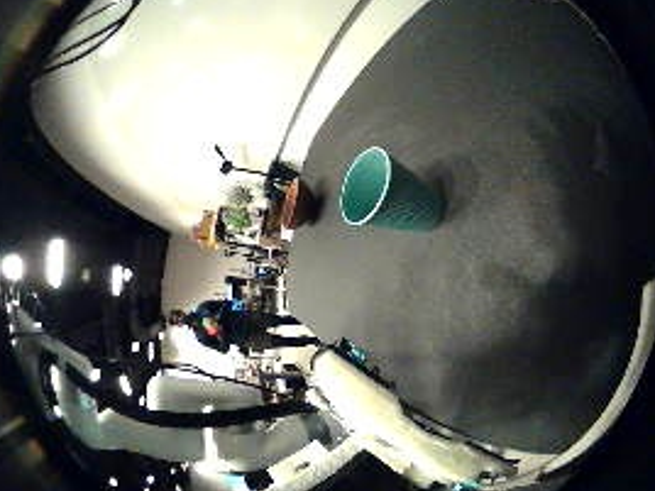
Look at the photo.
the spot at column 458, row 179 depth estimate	192 millimeters.
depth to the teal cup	150 millimeters.
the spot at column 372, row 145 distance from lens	385 millimeters.
